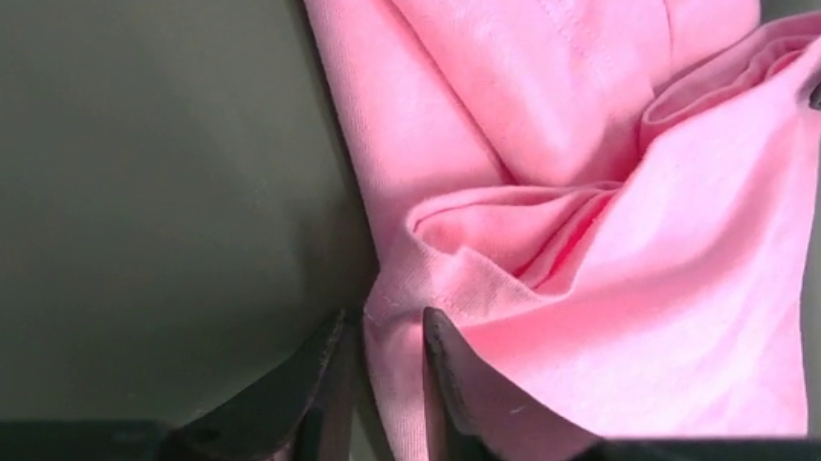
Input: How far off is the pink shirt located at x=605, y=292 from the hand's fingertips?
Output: 80 millimeters
